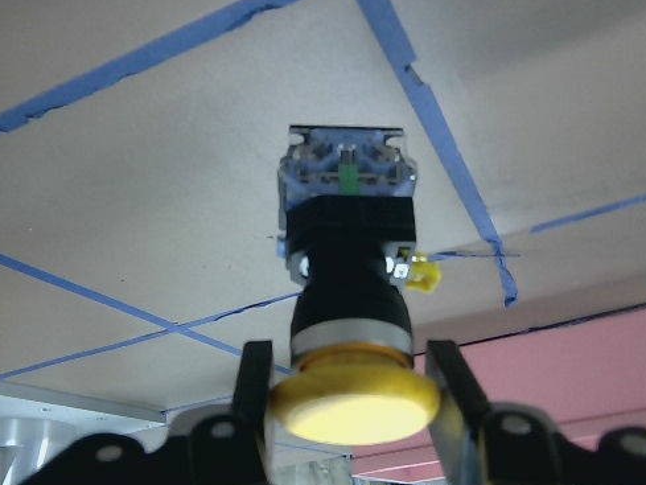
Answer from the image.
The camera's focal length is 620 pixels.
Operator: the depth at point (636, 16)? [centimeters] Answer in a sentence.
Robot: Relative to the camera, point (636, 16) sits at a depth of 22.0 centimeters.
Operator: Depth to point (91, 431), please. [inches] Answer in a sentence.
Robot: From the viewpoint of this photo, point (91, 431) is 26.3 inches away.
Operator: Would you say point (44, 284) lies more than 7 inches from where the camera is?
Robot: yes
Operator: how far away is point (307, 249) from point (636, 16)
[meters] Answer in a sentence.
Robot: The direct distance between point (636, 16) and point (307, 249) works out to 0.155 meters.
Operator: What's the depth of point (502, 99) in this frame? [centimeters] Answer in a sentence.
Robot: Point (502, 99) sits 25.5 centimeters from the camera.
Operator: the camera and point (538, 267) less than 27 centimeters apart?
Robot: no
